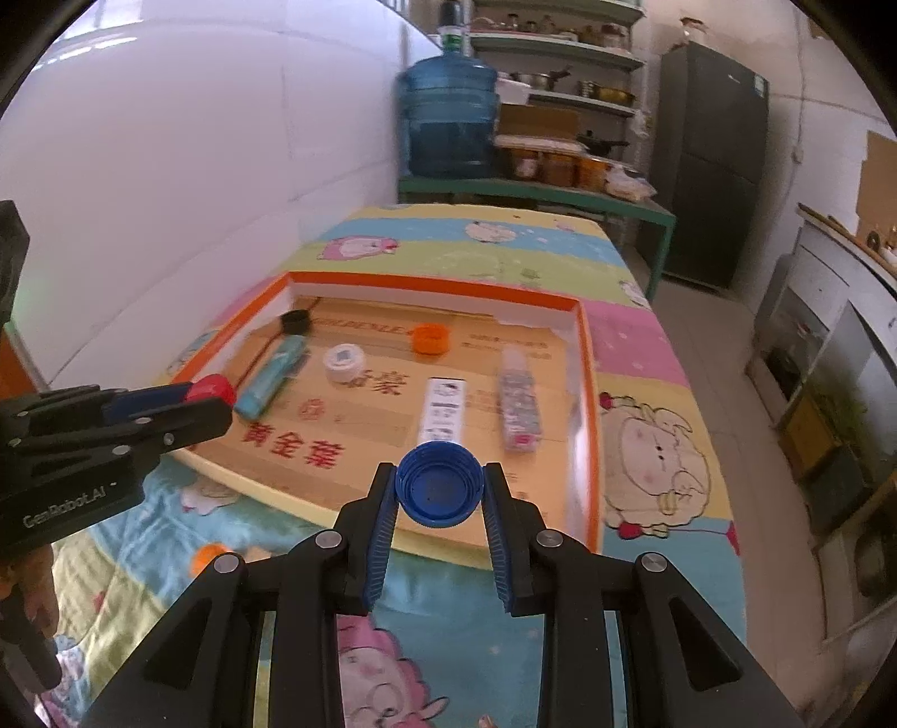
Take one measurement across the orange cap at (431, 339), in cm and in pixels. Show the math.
True size ≈ 2.9 cm
Opposite edges: (411, 339), (448, 339)
Size in pixels = 448 - 411 = 37 px
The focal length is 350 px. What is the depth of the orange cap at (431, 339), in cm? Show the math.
Distance from the camera = focal length × true size / size in pixels = 350 × 2.9 / 37 = 27.4 cm
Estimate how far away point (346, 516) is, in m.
0.085
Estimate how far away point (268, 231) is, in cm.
41.7
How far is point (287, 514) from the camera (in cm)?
17.2
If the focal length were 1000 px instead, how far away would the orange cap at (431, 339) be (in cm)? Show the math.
Distance from the camera = focal length × true size / size in pixels = 1000 × 2.9 / 37 = 78.4 cm
